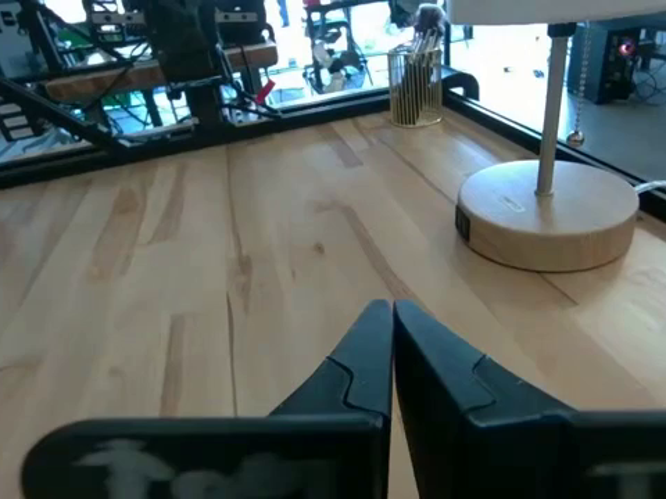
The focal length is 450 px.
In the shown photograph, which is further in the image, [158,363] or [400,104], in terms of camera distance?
[400,104]

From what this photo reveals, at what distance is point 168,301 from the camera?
0.370 meters

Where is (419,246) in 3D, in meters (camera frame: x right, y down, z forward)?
(0.075, -0.003, 0.385)

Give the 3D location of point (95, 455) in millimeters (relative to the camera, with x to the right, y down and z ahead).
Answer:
(-17, 15, 34)

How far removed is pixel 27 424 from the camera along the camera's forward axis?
282 mm

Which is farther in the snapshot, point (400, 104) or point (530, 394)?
point (400, 104)

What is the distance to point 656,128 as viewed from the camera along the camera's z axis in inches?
101.84

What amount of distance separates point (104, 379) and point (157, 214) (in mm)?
252

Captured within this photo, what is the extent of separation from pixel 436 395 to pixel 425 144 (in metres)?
0.548

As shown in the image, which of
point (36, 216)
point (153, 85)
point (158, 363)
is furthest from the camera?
point (153, 85)

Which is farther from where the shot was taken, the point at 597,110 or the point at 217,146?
the point at 597,110

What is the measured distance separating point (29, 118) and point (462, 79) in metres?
1.565

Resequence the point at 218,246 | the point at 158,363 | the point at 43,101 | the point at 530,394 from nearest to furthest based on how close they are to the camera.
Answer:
the point at 530,394
the point at 158,363
the point at 218,246
the point at 43,101

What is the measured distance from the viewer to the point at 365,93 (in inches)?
30.48

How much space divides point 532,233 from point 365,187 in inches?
8.57

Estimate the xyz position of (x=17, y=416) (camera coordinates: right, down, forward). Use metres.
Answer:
(-0.196, 0.104, 0.289)

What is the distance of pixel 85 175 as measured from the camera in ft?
2.203

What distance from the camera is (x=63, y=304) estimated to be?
0.389 meters

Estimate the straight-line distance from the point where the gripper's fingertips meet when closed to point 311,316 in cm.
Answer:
22.4

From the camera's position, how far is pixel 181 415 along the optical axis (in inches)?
10.64

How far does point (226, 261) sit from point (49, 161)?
45.8 centimetres

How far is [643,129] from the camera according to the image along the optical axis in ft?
8.523

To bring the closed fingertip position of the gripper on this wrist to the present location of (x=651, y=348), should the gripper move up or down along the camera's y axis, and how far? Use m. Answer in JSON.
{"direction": "down", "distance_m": 0.041}

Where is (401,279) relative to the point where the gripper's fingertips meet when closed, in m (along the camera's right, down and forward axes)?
(0.038, 0.006, 0.240)

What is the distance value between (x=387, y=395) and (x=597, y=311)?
280 millimetres

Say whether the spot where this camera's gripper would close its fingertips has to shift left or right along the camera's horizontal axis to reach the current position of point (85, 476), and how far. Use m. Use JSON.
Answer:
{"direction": "left", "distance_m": 0.034}

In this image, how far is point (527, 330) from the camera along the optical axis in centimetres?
28.3
